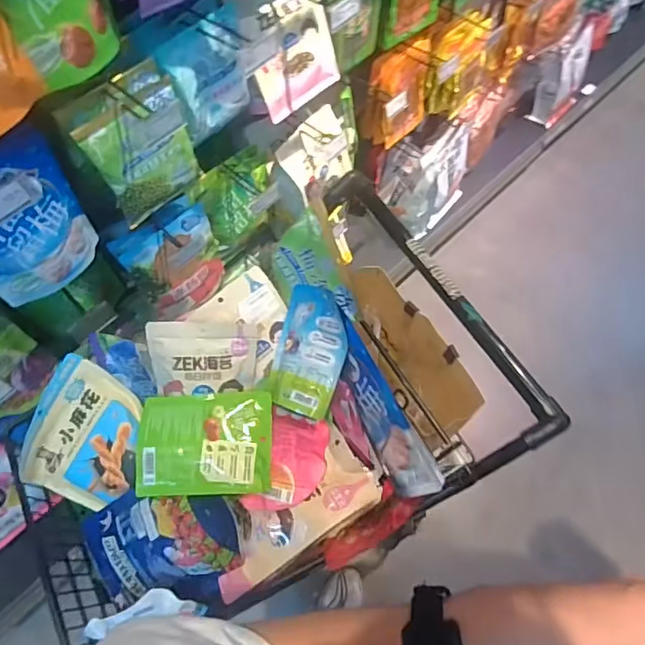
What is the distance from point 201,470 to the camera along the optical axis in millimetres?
664

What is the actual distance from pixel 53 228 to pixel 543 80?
1822 mm

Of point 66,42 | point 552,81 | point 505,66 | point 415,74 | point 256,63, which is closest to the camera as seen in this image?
point 66,42

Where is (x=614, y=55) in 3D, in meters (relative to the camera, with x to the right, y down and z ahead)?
(1.316, -1.207, 2.195)

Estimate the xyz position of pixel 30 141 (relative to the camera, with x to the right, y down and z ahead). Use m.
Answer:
(-0.428, -0.265, 0.717)

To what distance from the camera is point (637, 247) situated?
2270mm

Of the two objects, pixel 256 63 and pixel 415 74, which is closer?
pixel 256 63

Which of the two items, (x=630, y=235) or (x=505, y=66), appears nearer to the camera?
(x=505, y=66)

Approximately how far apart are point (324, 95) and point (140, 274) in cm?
61.8

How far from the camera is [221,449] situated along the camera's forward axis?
67.8cm

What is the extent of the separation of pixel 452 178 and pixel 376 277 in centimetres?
95.4

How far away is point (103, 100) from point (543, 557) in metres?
1.56

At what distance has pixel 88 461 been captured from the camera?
0.76m

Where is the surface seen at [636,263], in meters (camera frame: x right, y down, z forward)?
(1.417, -0.268, 2.259)

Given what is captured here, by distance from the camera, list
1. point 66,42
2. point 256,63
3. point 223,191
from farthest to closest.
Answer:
point 223,191 → point 256,63 → point 66,42

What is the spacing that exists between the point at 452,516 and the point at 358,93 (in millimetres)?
1404

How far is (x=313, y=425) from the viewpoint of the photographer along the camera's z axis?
27.78 inches

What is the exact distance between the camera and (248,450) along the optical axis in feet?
2.24

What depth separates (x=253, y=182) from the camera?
110.9 centimetres

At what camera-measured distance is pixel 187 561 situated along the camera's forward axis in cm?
68.2

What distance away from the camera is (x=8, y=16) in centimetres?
57.1

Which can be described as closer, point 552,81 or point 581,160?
point 552,81

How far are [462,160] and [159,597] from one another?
1.53 meters
